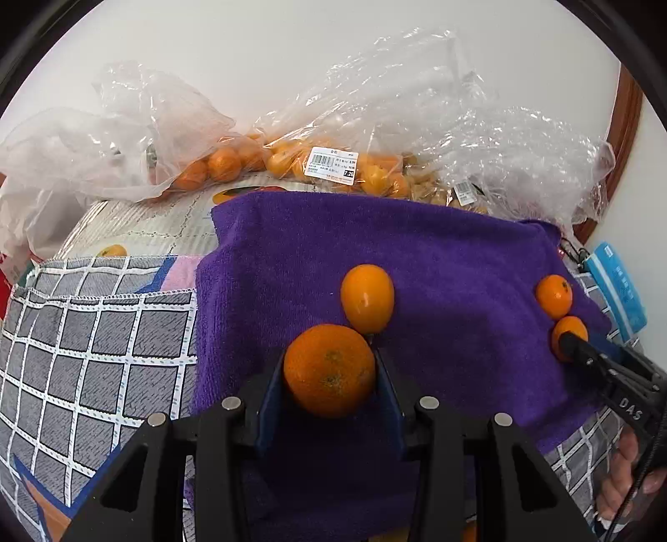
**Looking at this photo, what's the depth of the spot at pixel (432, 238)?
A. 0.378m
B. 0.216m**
B. 0.216m

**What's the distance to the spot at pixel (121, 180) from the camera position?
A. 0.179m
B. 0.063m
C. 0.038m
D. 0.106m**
A. 0.179m

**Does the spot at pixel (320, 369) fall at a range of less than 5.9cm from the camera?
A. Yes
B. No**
B. No

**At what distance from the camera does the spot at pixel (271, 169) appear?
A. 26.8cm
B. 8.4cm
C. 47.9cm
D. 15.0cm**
A. 26.8cm

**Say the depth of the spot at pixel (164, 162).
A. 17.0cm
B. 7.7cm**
A. 17.0cm

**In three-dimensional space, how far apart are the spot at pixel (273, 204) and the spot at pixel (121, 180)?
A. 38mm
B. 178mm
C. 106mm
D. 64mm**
B. 178mm

